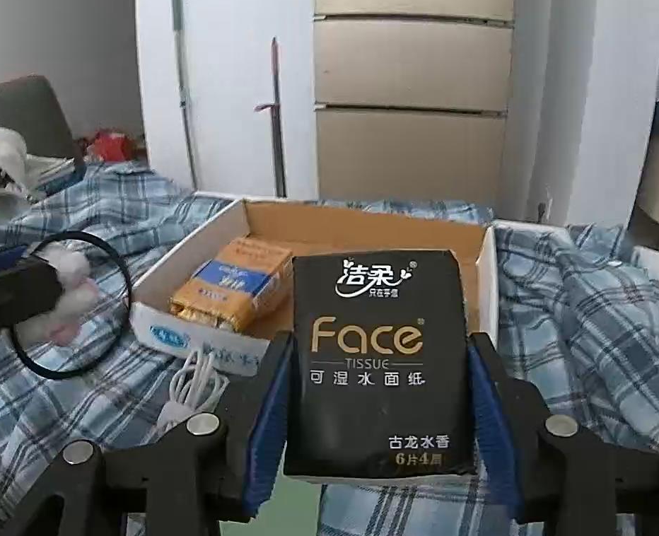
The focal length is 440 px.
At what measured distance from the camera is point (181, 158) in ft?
6.023

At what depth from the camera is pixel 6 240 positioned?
36.6 cm

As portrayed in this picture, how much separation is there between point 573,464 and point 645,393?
0.641 feet

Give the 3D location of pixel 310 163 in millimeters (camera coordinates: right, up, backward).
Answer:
(-80, 422, -1736)

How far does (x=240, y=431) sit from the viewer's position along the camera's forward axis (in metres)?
0.081

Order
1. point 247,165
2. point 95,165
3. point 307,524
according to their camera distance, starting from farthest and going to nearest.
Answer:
point 247,165, point 95,165, point 307,524

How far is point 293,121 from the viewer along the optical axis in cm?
165.8

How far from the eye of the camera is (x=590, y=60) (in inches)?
37.71

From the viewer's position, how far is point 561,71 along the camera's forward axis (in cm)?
120.2

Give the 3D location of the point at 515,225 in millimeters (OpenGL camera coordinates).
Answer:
(207, 46, -454)

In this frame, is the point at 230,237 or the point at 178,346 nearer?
the point at 178,346

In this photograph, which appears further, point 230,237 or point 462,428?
point 230,237

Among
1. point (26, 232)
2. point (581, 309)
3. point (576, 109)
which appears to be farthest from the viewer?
point (576, 109)

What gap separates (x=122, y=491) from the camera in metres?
0.068

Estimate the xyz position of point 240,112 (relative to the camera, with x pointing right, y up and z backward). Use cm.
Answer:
(-37.8, 62.6, -167.9)

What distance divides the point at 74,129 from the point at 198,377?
3193 mm

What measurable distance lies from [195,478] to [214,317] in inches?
8.54

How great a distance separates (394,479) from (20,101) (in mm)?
1181

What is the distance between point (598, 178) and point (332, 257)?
1.323 m

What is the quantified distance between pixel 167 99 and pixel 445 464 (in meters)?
1.930

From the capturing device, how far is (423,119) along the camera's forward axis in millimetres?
1078

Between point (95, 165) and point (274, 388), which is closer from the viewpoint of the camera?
point (274, 388)

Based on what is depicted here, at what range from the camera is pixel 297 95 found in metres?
1.601
